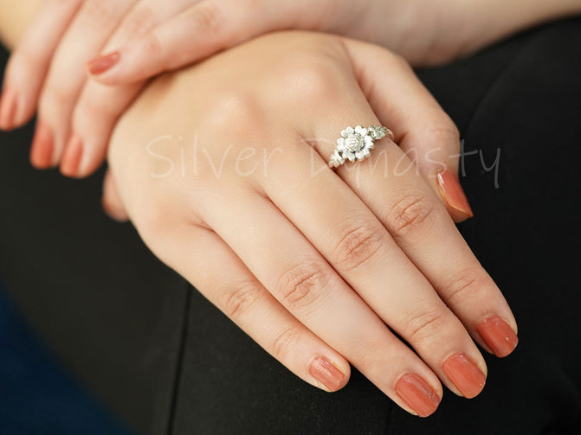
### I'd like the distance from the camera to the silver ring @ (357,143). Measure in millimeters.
300 millimeters

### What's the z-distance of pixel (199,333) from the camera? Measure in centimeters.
31.5 centimeters

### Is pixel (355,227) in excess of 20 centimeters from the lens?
yes

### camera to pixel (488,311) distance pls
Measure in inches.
11.5 inches

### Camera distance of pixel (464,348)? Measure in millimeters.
288 millimeters

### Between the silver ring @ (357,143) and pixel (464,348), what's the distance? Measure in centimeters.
6.4 centimeters

